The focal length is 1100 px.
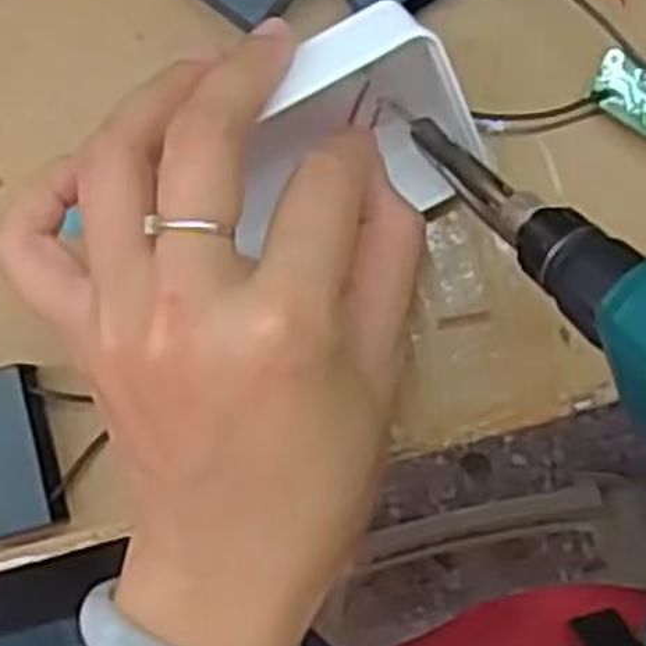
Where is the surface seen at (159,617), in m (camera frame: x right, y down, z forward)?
(-0.041, 0.073, 0.278)

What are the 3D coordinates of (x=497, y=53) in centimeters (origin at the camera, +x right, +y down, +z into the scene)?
(5.3, -8.1, 32.8)

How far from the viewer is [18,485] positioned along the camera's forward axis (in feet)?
1.040

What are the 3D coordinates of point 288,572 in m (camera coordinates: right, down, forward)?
(-0.008, 0.061, 0.270)

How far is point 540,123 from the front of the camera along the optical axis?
1.057 ft

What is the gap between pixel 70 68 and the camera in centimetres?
34.0

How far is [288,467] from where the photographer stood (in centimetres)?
25.4

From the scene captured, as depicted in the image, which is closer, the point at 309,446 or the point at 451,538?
the point at 309,446

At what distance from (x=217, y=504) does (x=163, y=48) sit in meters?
0.149

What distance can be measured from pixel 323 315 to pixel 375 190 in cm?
6.1

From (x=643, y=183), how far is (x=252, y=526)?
0.504 ft

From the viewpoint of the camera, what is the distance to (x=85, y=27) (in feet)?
1.113

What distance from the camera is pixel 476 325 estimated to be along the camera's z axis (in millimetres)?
323

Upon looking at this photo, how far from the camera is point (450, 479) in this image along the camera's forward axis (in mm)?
1065

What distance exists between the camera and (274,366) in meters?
0.242

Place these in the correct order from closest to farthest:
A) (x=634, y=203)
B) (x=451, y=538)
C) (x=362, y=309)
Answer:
(x=362, y=309), (x=634, y=203), (x=451, y=538)

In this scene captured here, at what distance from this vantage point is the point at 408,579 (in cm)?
105.2

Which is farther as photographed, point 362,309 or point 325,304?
point 362,309

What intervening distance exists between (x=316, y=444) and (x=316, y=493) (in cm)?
1.3

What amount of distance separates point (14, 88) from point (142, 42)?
0.043 metres

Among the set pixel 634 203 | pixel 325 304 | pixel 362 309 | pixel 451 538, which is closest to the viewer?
pixel 325 304

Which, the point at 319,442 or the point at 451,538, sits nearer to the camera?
the point at 319,442
